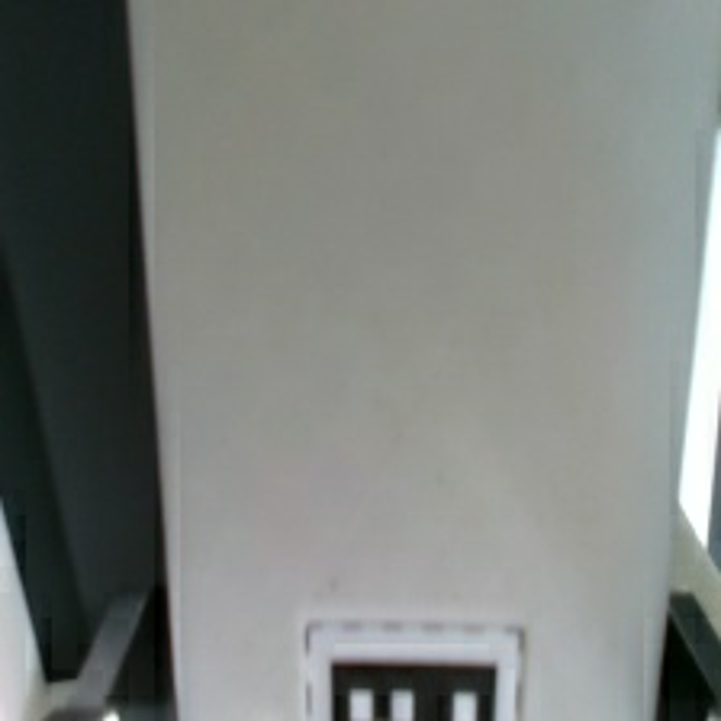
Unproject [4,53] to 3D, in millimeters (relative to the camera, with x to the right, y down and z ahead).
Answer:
(-163, -77, 229)

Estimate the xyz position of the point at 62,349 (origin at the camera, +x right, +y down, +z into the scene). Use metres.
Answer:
(-0.156, -0.002, 0.264)

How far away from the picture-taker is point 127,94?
0.235 metres

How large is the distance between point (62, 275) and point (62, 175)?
2.9cm

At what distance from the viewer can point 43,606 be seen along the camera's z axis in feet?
0.986

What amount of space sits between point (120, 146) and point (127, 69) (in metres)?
0.021

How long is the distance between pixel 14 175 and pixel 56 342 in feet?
0.163

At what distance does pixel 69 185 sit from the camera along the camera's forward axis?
0.244 metres

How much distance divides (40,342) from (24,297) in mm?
15

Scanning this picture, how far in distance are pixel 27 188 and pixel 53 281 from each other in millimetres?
27

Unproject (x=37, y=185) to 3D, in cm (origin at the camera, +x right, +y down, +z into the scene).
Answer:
(-15.7, -4.6, 24.4)

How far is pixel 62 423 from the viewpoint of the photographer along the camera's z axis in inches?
10.76

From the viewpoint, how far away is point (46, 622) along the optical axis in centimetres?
30.3

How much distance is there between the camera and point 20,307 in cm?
25.8

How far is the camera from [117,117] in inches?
9.34

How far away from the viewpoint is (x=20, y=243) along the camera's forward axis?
9.84 inches

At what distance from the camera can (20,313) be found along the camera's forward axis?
0.259m
